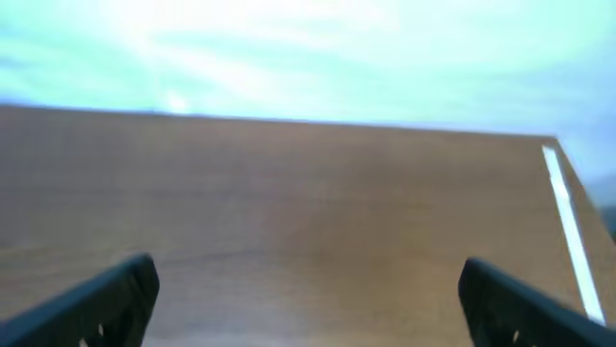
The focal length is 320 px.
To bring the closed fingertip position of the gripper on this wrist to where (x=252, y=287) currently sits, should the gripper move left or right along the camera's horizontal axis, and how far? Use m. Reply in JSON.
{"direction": "left", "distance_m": 0.079}

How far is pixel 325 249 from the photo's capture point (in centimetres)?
48.4

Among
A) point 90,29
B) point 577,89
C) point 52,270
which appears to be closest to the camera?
point 52,270

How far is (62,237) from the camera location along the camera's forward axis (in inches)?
17.80

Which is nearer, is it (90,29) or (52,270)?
(52,270)

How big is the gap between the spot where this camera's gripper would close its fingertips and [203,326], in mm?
383

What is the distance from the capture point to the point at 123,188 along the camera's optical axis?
50.2cm

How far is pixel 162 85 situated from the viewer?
0.549 m

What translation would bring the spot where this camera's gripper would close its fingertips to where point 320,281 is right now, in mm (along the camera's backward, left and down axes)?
(-361, -17, 124)

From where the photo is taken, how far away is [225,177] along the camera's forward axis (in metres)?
0.531

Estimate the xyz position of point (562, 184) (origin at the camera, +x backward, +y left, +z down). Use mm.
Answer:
(-593, -485, 15)

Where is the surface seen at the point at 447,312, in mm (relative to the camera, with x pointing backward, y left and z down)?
(-453, -202, 197)

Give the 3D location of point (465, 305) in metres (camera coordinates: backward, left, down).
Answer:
(-0.094, -0.047, 0.038)

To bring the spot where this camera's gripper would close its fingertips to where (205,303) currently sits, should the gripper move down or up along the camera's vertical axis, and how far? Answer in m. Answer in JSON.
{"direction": "down", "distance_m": 0.144}

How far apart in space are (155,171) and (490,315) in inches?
21.21

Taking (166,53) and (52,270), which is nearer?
(52,270)

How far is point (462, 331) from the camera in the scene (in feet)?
1.451

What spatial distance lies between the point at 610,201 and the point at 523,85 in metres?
0.369

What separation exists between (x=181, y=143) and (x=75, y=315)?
527mm

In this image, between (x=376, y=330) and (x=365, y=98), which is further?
(x=365, y=98)

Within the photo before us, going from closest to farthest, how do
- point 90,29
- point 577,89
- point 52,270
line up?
point 52,270, point 90,29, point 577,89

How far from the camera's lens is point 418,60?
1.642ft

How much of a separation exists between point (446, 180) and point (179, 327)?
1.607 feet

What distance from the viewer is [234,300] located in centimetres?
43.4

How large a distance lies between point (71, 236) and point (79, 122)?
0.219 meters

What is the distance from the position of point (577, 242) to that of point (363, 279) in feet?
1.276

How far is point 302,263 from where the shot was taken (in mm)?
469
